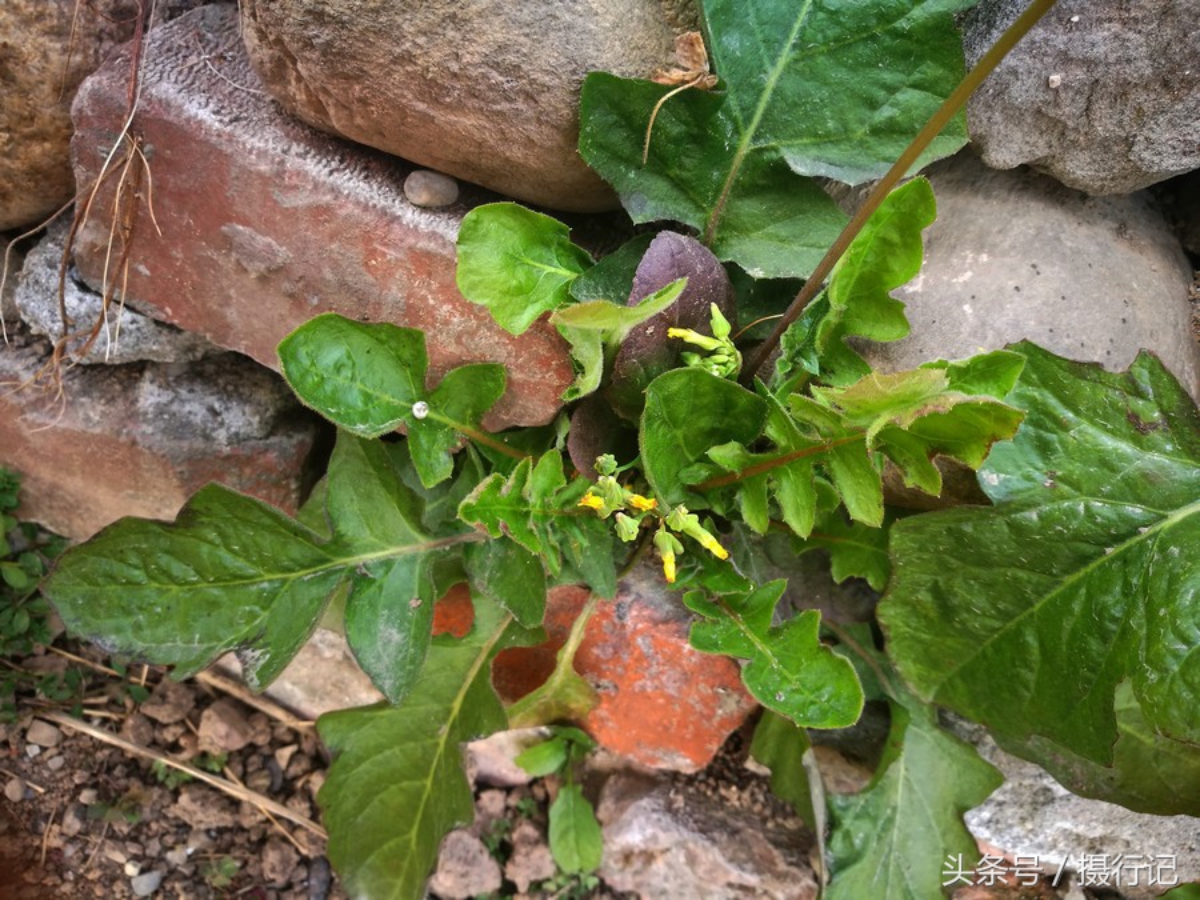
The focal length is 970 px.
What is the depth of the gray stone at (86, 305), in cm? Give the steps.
Edge pixels: (49, 228), (201, 359)
Real span ≈ 5.9 cm
Span in the image = √((201 − 49)² + (359 − 228)²) = 201 px
Depth = focal length × real span / span in the image = 970 × 5.9 / 201 = 28.5 cm
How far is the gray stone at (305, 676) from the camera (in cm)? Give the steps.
Edge pixels: (213, 668), (382, 698)
Real span ≈ 6.2 cm
Span in the image = √((382 − 213)² + (698 − 668)²) = 172 px
Depth = focal length × real span / span in the image = 970 × 6.2 / 172 = 35.0 cm
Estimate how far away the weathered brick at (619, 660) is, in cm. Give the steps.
Edge pixels: (549, 592), (730, 735)
Real span ≈ 7.3 cm
Span in the image = √((730 − 549)² + (735 − 592)²) = 231 px
Depth = focal length × real span / span in the image = 970 × 7.3 / 231 = 30.7 cm
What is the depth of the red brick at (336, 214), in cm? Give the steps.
Edge pixels: (118, 50), (540, 425)
Real span ≈ 14.4 cm
Span in the image = √((540 − 118)² + (425 − 50)²) = 565 px
Depth = focal length × real span / span in the image = 970 × 14.4 / 565 = 24.7 cm
